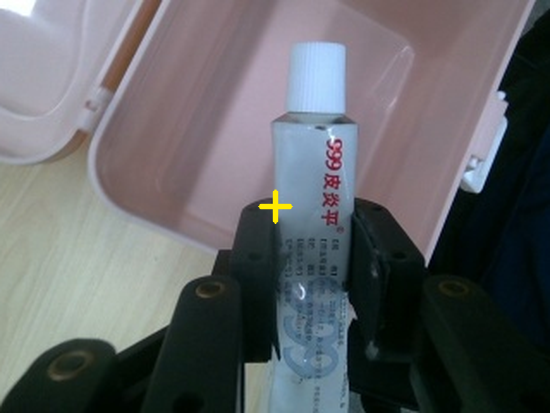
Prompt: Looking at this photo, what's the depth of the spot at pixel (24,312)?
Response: 10.5 inches.

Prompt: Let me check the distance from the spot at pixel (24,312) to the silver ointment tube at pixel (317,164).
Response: 10.9 inches.

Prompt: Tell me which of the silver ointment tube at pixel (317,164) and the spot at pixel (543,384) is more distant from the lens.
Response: The silver ointment tube at pixel (317,164).

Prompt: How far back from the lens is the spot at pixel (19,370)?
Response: 10.5 inches.

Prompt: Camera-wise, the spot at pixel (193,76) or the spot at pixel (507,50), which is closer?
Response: The spot at pixel (507,50).

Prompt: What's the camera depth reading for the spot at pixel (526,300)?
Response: 13.4 inches.

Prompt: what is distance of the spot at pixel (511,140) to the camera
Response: 14.7 inches.

